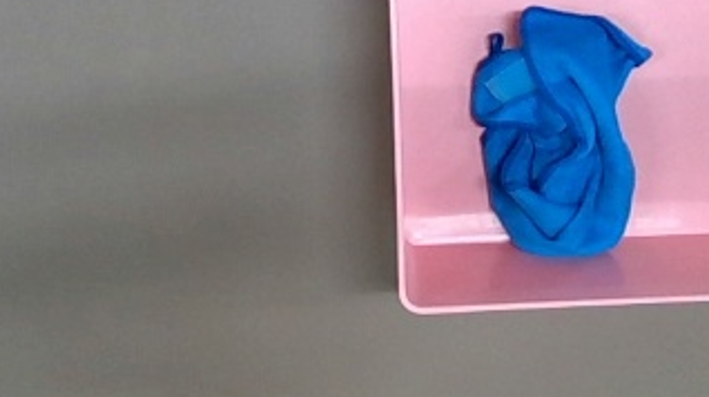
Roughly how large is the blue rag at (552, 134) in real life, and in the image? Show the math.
Real span: about 16.5 cm
Endpoints: (539, 252), (567, 15)
Apparent span = sqrt((567 - 539)^2 + (252 - 15)^2) = 239 px
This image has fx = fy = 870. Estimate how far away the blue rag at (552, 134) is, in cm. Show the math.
Distance from the camera = focal length * real span / apparent span = 870 * 16.5 / 239 = 60.1 cm
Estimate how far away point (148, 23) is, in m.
0.61
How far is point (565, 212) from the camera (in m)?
0.59
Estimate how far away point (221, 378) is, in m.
0.65
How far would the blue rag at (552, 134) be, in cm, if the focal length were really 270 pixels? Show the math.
Distance from the camera = focal length * real span / apparent span = 270 * 16.5 / 239 = 18.6 cm
